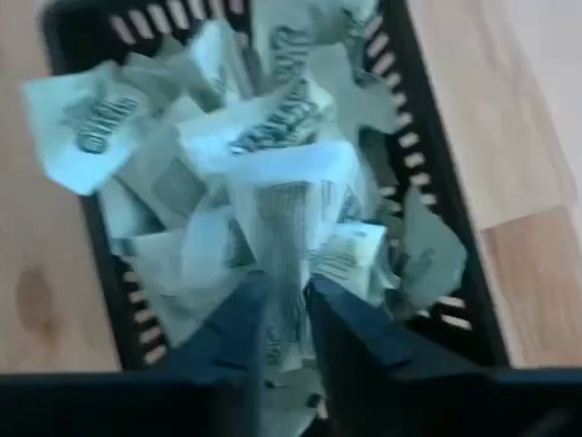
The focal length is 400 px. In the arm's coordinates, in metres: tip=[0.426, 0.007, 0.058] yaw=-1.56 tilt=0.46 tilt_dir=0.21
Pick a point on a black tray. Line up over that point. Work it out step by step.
Black tray: at (95, 29)
Spot straight below the gripper: (290, 286)
Offset right in the image ≈ -0.061 m
Offset up in the image ≈ 0.081 m
Image right, in the arm's axes = (cos(yaw), sin(yaw)) = (cos(-1.56), sin(-1.56)) = (0.011, -1.000)
Image up, in the arm's axes = (-sin(yaw), cos(yaw)) = (1.000, 0.011)
Move = offset right * image right + offset up * image up = -0.061 * (0.011, -1.000) + 0.081 * (1.000, 0.011) = (0.080, 0.062) m
Goal = tip + move = (0.426, 0.007) + (0.080, 0.062) = (0.506, 0.069) m
Distance to move = sqrt(0.080^2 + 0.062^2) = 0.101 m
Lined up before the move (within 0.02 m)? 0.101 >= 0.02, so no
